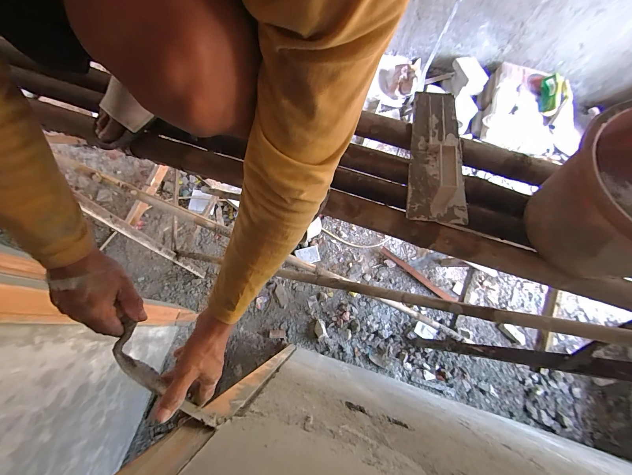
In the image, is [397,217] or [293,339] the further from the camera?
[293,339]

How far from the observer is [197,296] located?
2150 millimetres

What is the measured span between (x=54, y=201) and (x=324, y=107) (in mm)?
313

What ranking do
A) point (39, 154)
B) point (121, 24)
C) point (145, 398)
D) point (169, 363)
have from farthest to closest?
1. point (169, 363)
2. point (145, 398)
3. point (39, 154)
4. point (121, 24)

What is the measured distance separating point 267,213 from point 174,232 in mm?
1657

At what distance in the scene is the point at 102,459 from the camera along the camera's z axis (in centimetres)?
153.7

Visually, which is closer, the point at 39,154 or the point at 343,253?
the point at 39,154

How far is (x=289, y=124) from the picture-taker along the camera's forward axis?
0.23 m

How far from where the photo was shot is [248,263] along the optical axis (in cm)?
32.6

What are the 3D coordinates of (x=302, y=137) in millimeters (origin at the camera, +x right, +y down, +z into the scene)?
(-12, -87, 236)

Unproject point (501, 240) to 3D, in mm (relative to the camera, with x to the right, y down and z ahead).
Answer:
(350, 6, 514)

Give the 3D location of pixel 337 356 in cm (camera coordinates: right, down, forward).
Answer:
(15.8, 87.6, 200.9)

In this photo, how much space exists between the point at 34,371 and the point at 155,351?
873 millimetres

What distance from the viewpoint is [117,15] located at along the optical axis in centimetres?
16.5

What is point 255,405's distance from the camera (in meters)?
0.49

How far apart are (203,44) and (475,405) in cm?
241.6

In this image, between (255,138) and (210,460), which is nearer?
(255,138)

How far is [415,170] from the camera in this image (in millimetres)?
539

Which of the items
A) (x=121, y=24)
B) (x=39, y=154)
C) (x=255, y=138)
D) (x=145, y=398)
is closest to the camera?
(x=121, y=24)

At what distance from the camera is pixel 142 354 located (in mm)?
1613

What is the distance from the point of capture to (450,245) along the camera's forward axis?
0.50m

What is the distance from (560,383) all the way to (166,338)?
9.060ft

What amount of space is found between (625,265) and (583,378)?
2.25m
